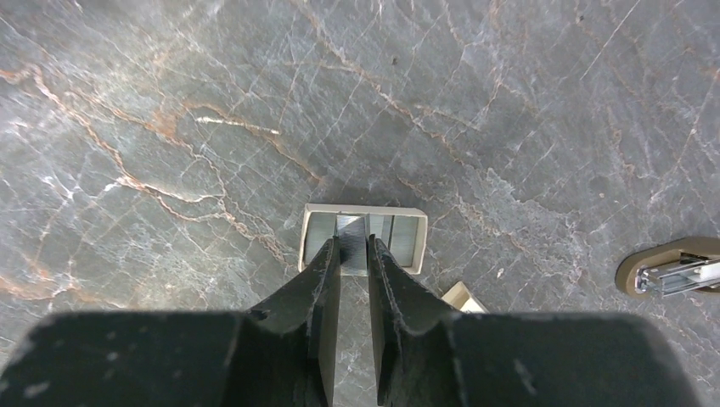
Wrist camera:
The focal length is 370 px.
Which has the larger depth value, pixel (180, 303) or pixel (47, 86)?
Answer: Pixel (180, 303)
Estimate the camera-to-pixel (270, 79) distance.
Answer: Around 15 cm
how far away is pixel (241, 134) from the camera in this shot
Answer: Around 15 cm
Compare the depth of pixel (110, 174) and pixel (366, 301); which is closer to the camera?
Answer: Pixel (110, 174)
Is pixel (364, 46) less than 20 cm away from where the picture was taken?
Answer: Yes
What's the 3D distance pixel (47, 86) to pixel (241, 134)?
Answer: Around 7 cm
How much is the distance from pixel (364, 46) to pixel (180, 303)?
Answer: Around 14 cm
